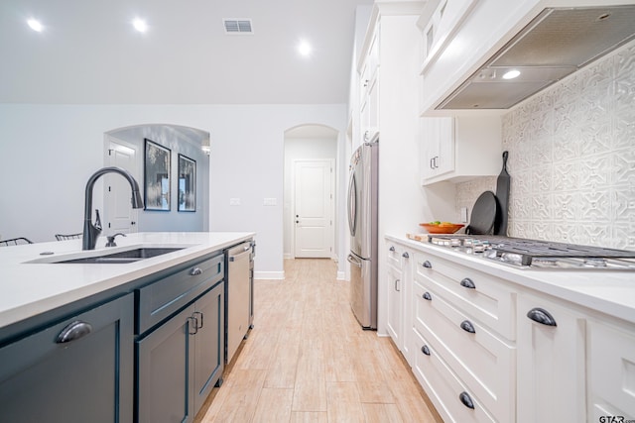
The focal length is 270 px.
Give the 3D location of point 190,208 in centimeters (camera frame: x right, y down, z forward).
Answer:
(-317, -7, 674)

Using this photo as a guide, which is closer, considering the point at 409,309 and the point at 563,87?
the point at 563,87

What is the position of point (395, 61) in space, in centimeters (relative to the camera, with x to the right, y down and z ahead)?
(66, -128, 229)

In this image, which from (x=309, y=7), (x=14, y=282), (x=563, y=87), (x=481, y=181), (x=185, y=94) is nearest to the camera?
(x=14, y=282)

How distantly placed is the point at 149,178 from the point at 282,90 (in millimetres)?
3046

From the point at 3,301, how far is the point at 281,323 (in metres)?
2.26

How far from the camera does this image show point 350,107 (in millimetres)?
3877

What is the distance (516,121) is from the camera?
5.42 feet

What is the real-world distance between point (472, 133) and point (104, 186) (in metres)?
5.10

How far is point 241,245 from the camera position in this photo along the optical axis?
1966 mm

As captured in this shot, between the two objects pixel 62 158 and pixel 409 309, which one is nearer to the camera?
pixel 409 309

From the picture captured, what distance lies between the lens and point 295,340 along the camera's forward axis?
2.20m

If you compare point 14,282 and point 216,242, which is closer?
point 14,282

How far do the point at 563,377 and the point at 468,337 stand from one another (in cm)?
40

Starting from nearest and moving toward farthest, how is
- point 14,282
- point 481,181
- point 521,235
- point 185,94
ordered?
point 14,282 → point 521,235 → point 481,181 → point 185,94

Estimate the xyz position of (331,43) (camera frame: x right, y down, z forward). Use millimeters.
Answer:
(195, -2281, 3641)

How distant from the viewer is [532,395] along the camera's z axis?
0.72 m

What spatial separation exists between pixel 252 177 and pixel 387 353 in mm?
3246

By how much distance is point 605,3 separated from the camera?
83 cm

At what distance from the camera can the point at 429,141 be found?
2109 millimetres

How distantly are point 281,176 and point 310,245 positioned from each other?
240 centimetres

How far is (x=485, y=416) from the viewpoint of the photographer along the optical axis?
90cm

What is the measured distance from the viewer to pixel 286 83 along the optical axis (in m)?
4.07
